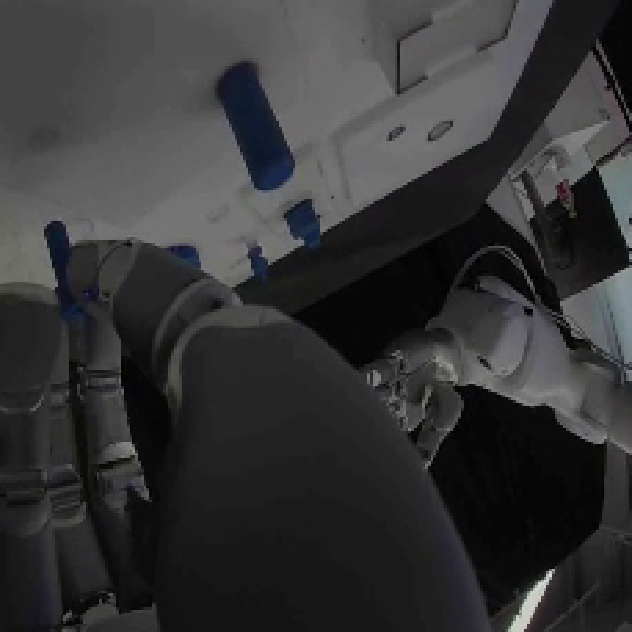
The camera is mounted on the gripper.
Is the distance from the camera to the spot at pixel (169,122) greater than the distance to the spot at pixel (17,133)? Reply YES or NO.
YES
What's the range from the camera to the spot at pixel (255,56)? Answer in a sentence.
The depth is 129 mm.
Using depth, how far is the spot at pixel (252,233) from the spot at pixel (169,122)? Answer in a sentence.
It comes to 156 mm.
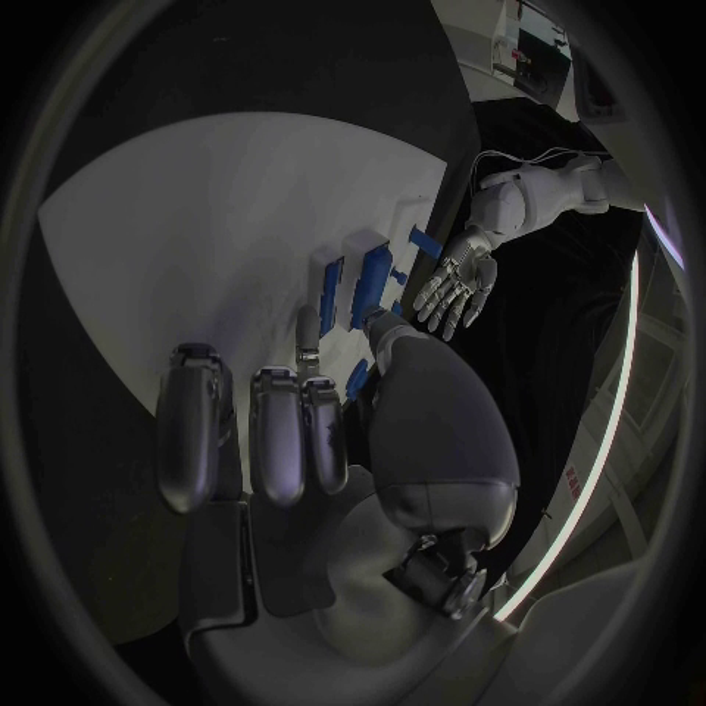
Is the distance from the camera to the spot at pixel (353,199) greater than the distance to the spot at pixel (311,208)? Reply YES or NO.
YES
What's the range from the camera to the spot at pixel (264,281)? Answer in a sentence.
The depth is 101 mm.
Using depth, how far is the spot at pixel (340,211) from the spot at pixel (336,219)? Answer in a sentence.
It comes to 6 mm.
